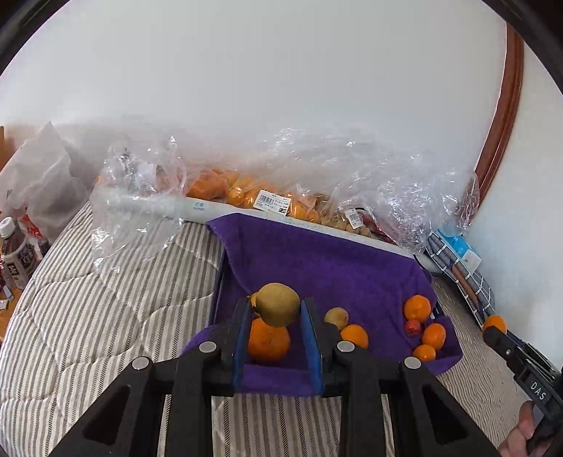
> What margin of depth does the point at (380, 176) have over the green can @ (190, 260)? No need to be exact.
I can't spot any green can.
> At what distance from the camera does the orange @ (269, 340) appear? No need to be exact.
It's 0.17 m away.
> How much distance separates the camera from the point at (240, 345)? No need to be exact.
It's roughly 0.08 m from the lens.
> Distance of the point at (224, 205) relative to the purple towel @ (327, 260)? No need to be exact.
It's about 0.17 m.
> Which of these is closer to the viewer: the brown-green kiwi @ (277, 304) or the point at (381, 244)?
the brown-green kiwi @ (277, 304)
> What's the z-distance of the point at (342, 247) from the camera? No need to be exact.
That's 0.33 m.
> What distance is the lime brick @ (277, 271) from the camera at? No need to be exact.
I don't see a lime brick.
